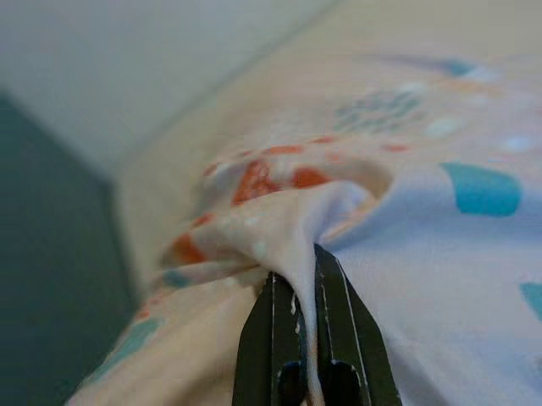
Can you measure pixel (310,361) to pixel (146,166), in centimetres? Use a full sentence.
The distance from pixel (310,361) to pixel (146,166) is 76.9 centimeters.
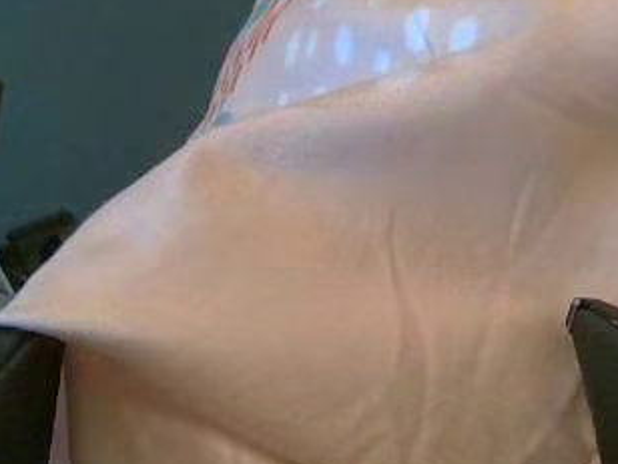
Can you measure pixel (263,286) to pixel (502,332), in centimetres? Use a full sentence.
The distance from pixel (263,286) to pixel (502,332) is 3.4 centimeters.
